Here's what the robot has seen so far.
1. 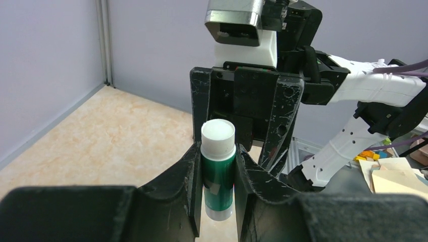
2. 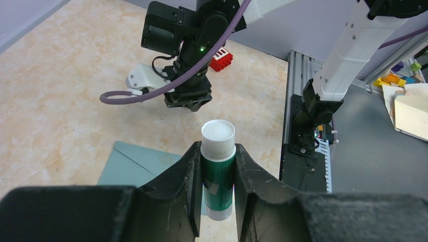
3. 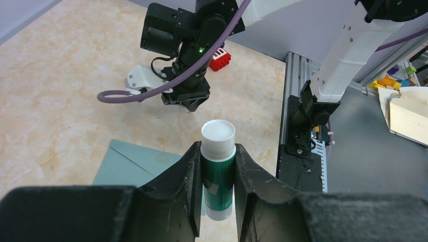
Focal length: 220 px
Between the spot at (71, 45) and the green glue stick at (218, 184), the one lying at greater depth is the spot at (71, 45).
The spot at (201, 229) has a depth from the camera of 41.2 cm.
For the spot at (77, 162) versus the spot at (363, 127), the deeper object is the spot at (363, 127).
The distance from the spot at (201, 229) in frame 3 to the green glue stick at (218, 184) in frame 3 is 33.6 cm.
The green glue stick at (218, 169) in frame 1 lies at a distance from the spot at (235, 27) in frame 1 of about 10.5 cm.
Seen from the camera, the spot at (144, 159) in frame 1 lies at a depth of 65.5 cm.
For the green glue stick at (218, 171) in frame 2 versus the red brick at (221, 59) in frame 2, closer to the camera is the green glue stick.
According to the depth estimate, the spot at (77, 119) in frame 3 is 45.8 cm from the camera.
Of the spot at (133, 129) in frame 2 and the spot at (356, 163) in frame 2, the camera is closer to the spot at (133, 129) in frame 2.
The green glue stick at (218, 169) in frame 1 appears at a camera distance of 11.7 cm.
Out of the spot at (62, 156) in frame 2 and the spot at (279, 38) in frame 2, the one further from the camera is the spot at (279, 38) in frame 2.
